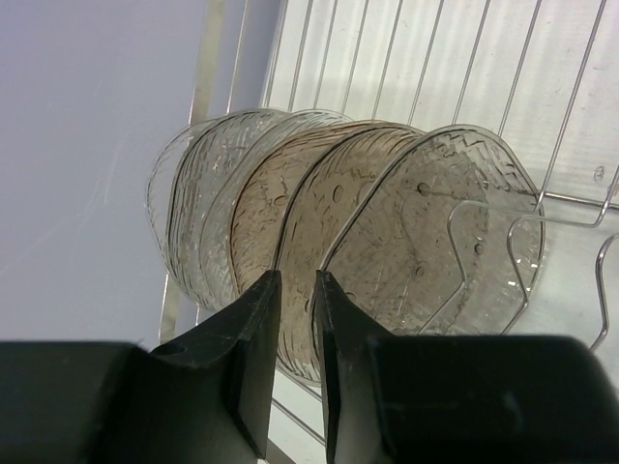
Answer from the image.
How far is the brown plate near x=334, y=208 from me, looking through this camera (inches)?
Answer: Roughly 6.8 inches
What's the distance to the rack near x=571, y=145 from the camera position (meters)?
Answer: Roughly 0.216 meters
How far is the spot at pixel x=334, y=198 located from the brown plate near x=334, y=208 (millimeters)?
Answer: Roughly 4 millimeters
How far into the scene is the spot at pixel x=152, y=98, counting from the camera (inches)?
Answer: Roughly 13.8 inches
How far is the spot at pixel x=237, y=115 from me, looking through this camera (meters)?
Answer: Roughly 0.244 meters
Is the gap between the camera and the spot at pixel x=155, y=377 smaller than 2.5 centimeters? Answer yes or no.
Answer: No
